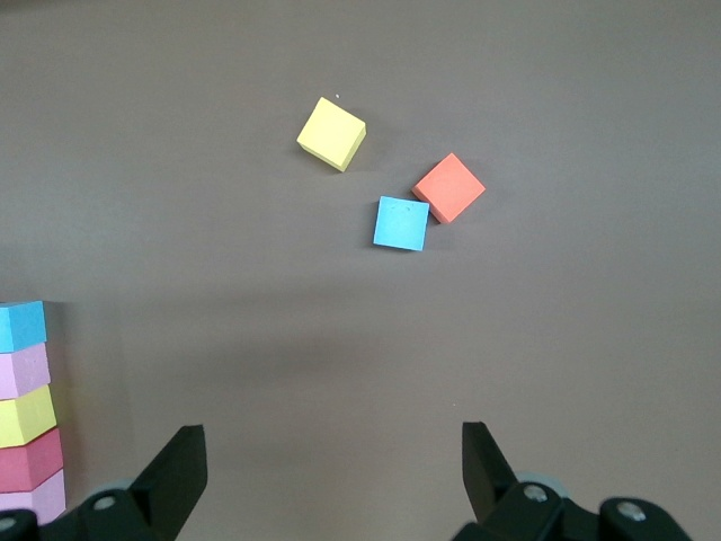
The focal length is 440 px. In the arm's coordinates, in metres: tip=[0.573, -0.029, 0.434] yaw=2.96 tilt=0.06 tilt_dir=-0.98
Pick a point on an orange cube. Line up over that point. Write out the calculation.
Orange cube: pixel (448, 188)
Going straight down, the gripper lands at: (365, 292)
Error right in the image ~ 0.104 m
Error up in the image ~ 0.132 m
Image right, in the arm's axes = (cos(yaw), sin(yaw)) = (cos(2.96), sin(2.96)) = (-0.984, 0.181)
Image up, in the arm's axes = (-sin(yaw), cos(yaw)) = (-0.181, -0.984)
Move = error right * image right + error up * image up = 0.104 * (-0.984, 0.181) + 0.132 * (-0.181, -0.984) = (-0.126, -0.111) m
Goal = tip + move = (0.573, -0.029) + (-0.126, -0.111) = (0.447, -0.140) m
Distance to move = sqrt((-0.126)**2 + (-0.111)**2) = 0.168 m
Lined up to begin with (within 0.02 m)? 0.168 >= 0.02, so no
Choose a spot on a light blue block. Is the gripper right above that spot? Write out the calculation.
Light blue block: pixel (401, 222)
Going straight down, the gripper lands at: (365, 292)
Error right in the image ~ 0.047 m
Error up in the image ~ 0.092 m
Image right, in the arm's axes = (cos(yaw), sin(yaw)) = (cos(2.96), sin(2.96)) = (-0.984, 0.181)
Image up, in the arm's axes = (-sin(yaw), cos(yaw)) = (-0.181, -0.984)
Move = error right * image right + error up * image up = 0.047 * (-0.984, 0.181) + 0.092 * (-0.181, -0.984) = (-0.063, -0.082) m
Goal = tip + move = (0.573, -0.029) + (-0.063, -0.082) = (0.510, -0.111) m
Distance to move = sqrt((-0.063)**2 + (-0.082)**2) = 0.103 m
Lined up (within 0.02 m)? 0.103 >= 0.02, so no
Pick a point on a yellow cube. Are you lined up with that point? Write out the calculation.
Yellow cube: pixel (331, 135)
Going straight down, the gripper lands at: (365, 292)
Error right in the image ~ -0.036 m
Error up in the image ~ 0.197 m
Image right, in the arm's axes = (cos(yaw), sin(yaw)) = (cos(2.96), sin(2.96)) = (-0.984, 0.181)
Image up, in the arm's axes = (-sin(yaw), cos(yaw)) = (-0.181, -0.984)
Move = error right * image right + error up * image up = -0.036 * (-0.984, 0.181) + 0.197 * (-0.181, -0.984) = (0.000, -0.200) m
Goal = tip + move = (0.573, -0.029) + (0.000, -0.200) = (0.573, -0.229) m
Distance to move = sqrt(0.000**2 + (-0.200)**2) = 0.200 m
Lined up (within 0.02 m)? 0.200 >= 0.02, so no
